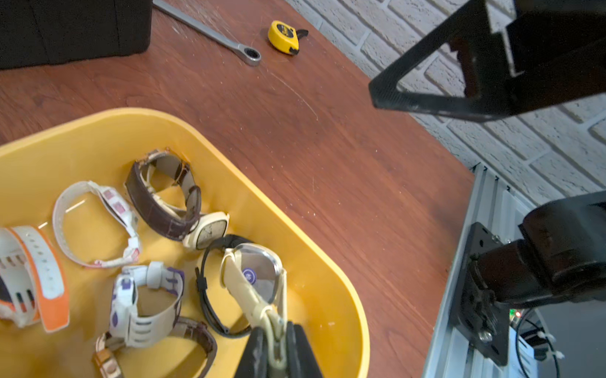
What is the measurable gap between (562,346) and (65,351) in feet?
1.80

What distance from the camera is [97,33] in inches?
9.10

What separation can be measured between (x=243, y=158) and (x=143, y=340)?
187 mm

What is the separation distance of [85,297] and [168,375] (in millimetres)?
75

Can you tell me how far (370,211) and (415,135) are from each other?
9.97 inches

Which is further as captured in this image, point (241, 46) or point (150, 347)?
point (241, 46)

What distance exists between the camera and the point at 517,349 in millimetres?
327

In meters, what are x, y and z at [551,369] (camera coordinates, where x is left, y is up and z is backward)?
(-0.302, -0.208, -0.335)

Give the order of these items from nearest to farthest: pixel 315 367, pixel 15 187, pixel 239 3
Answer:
pixel 315 367
pixel 15 187
pixel 239 3

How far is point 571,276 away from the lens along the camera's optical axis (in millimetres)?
279

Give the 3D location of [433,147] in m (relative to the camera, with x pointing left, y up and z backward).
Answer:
(-0.258, 0.078, -0.526)

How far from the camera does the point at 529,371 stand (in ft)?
1.04

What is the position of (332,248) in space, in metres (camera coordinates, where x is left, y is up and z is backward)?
(-0.031, -0.062, -0.280)

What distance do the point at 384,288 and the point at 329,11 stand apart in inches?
22.85

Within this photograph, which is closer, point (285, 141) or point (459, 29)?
point (459, 29)

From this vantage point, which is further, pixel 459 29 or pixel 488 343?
pixel 488 343

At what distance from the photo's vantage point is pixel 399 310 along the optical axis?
11.02 inches

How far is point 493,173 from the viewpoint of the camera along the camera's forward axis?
587 millimetres

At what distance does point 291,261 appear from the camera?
0.20 metres

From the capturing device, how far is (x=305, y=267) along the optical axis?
0.647 feet

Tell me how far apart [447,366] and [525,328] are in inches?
6.49

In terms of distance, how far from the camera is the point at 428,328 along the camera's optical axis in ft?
0.94

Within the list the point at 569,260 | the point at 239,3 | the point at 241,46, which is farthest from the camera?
the point at 239,3
